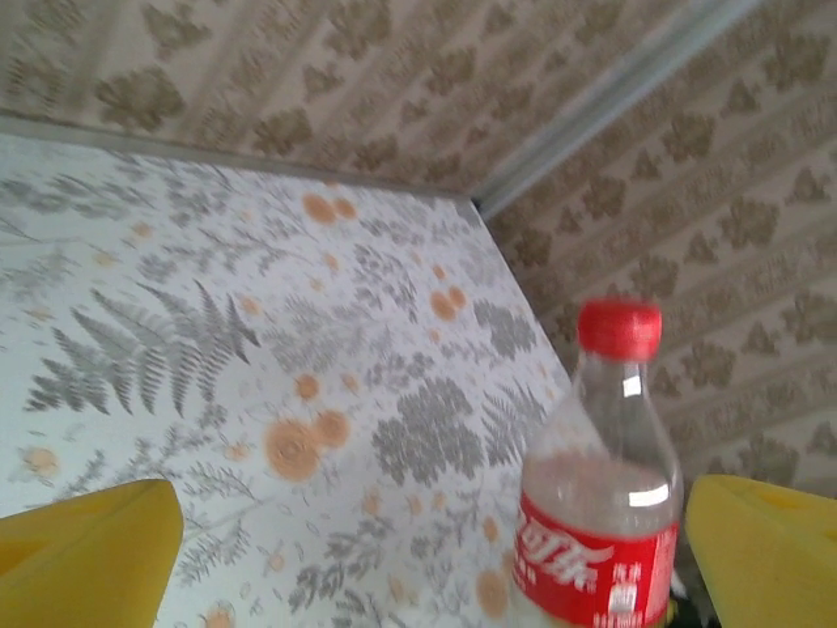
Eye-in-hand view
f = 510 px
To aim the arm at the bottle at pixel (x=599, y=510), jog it 0.064 metres right and 0.077 metres down.
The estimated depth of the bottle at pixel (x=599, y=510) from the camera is 0.190 metres.
